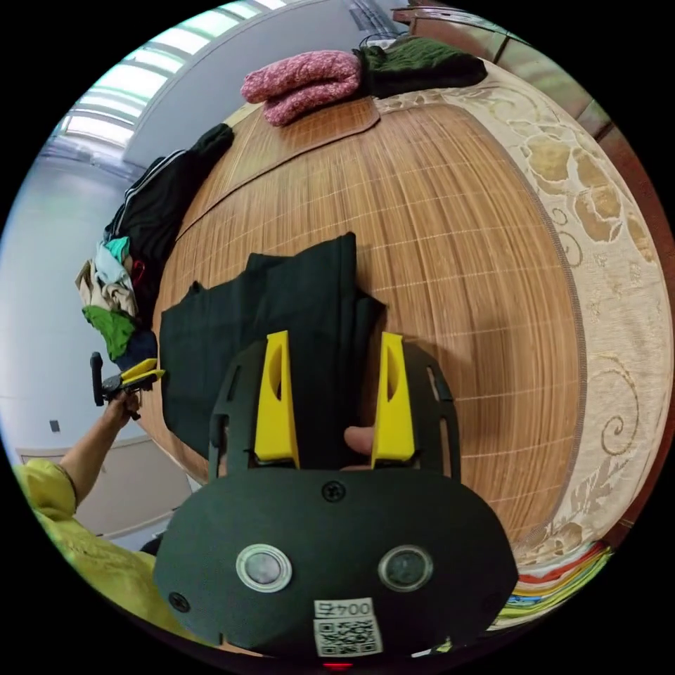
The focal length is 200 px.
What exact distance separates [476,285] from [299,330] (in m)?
0.197

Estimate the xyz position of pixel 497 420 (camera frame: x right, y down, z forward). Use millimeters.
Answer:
(162, 79, 150)

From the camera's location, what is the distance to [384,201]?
0.691 feet

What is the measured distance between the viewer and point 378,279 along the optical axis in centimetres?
21.1

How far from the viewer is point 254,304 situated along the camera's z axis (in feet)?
0.848

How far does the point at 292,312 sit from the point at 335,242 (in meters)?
0.094

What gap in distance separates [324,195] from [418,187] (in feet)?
0.448

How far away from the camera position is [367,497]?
4.3cm

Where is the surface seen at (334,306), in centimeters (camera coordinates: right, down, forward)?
(-0.4, -3.7, 19.6)

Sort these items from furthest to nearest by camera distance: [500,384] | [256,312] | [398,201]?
[256,312], [398,201], [500,384]

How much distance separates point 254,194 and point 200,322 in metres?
0.278

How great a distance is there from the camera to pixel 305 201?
10.11 inches

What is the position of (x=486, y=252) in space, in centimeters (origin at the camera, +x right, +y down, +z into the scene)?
(16.0, -9.7, 16.1)

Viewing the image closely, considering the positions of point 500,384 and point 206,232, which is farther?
point 206,232

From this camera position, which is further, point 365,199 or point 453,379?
point 365,199

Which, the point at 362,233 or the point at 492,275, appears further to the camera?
the point at 362,233

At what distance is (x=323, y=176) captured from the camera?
0.247m

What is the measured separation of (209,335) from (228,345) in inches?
2.51

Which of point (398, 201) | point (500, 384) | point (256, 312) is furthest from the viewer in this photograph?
point (256, 312)

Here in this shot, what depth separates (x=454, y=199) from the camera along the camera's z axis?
0.173m

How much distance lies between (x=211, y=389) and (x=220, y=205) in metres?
0.421

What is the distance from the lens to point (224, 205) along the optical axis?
34.6cm

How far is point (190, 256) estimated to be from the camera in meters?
0.396
